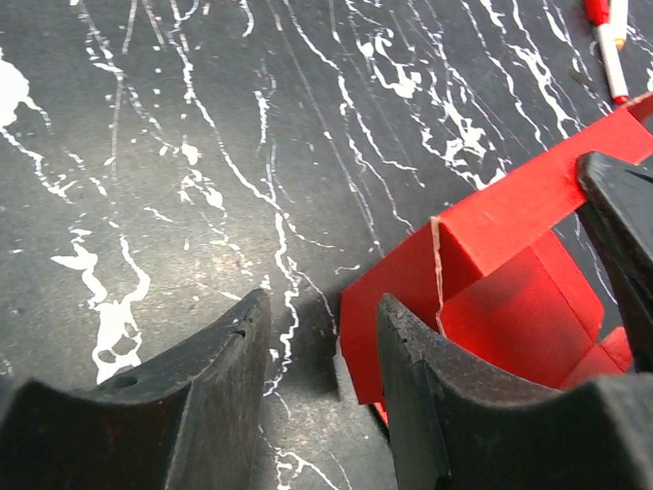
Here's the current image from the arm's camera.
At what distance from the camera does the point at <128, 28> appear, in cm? The camera is 19.3 cm from the point at <128, 28>.
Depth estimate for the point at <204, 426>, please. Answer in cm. That's 7.1 cm.
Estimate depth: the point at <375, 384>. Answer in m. 0.174 m.
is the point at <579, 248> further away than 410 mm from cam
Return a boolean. false
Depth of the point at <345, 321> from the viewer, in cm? Looks like 19.2 cm.
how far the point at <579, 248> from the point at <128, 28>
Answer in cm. The distance is about 28.4 cm.
